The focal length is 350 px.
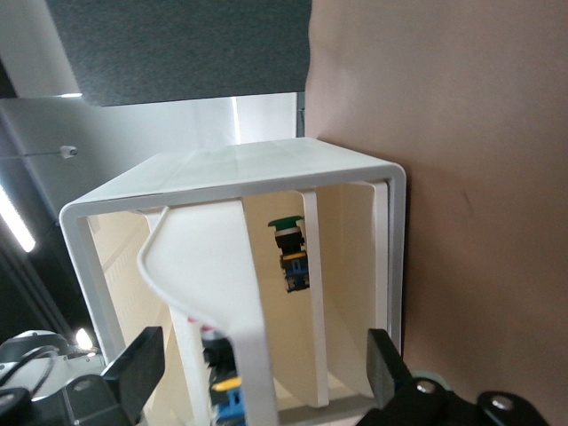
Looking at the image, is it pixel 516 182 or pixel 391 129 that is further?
pixel 391 129

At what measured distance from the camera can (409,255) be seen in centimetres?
33.1

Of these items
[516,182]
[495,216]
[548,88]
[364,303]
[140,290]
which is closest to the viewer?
[548,88]

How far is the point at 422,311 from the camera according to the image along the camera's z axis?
0.319m

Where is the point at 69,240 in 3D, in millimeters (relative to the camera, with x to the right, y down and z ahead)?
(-176, 19, 277)

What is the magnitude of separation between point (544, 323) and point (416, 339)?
0.165 meters

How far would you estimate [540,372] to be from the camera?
0.618ft

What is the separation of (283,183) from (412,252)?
141 mm

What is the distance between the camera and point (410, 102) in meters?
0.298

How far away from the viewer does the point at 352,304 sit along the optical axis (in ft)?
1.490

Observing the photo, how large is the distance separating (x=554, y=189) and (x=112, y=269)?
1.128 ft

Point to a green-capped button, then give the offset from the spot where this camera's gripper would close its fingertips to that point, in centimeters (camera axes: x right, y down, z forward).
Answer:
(289, 253), offset (1.3, -2.4, 19.7)

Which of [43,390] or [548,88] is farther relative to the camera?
[43,390]

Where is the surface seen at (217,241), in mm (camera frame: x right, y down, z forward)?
(-43, 16, 216)

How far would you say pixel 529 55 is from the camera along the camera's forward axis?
0.571 ft

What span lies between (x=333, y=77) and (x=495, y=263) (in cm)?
37.7

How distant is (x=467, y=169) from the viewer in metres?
0.233

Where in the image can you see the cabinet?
[239, 163]

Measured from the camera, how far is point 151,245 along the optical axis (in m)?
0.216
